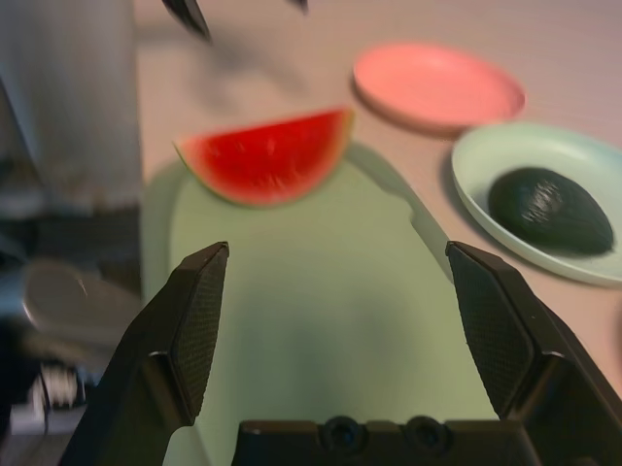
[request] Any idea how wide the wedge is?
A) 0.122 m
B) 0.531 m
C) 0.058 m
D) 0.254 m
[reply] C
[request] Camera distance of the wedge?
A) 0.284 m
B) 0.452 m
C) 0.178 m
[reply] A
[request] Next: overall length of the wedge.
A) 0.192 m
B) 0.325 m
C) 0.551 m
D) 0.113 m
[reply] D
